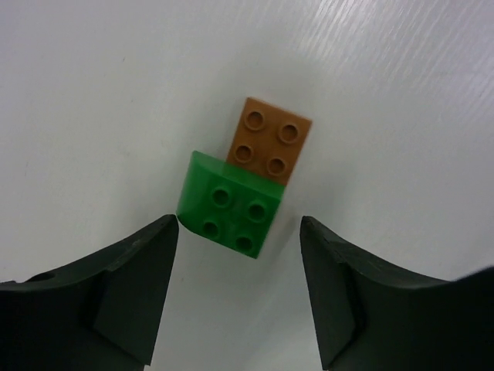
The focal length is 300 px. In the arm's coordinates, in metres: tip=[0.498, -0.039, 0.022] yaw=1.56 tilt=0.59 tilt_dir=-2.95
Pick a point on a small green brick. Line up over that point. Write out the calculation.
Small green brick: at (228, 205)
Going straight down, the gripper lands at: (237, 222)
Offset right in the picture ≈ 0.000 m
Offset up in the picture ≈ 0.016 m
Picture right, in the arm's axes = (cos(yaw), sin(yaw)) = (cos(1.56), sin(1.56)) = (0.011, 1.000)
Picture up, in the arm's axes = (-sin(yaw), cos(yaw)) = (-1.000, 0.011)
Move = offset right · picture right + offset up · picture up = 0.000 · (0.011, 1.000) + 0.016 · (-1.000, 0.011) = (-0.016, 0.000) m
Target = tip + move = (0.498, -0.039) + (-0.016, 0.000) = (0.482, -0.039) m
Distance to move = √((-0.016)² + 0.000²) = 0.016 m
Lined up already (within 0.02 m)? 0.016 < 0.02, so yes
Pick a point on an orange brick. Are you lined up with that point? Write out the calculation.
Orange brick: at (272, 133)
Going straight down, the gripper lands at: (237, 222)
Offset right in the picture ≈ 0.016 m
Offset up in the picture ≈ 0.044 m
Picture right, in the arm's axes = (cos(yaw), sin(yaw)) = (cos(1.56), sin(1.56)) = (0.011, 1.000)
Picture up, in the arm's axes = (-sin(yaw), cos(yaw)) = (-1.000, 0.011)
Move = offset right · picture right + offset up · picture up = 0.016 · (0.011, 1.000) + 0.044 · (-1.000, 0.011) = (-0.044, 0.016) m
Target = tip + move = (0.498, -0.039) + (-0.044, 0.016) = (0.454, -0.023) m
Distance to move = √((-0.044)² + 0.016²) = 0.047 m
Lined up (within 0.02 m)? 0.047 ≥ 0.02, so no
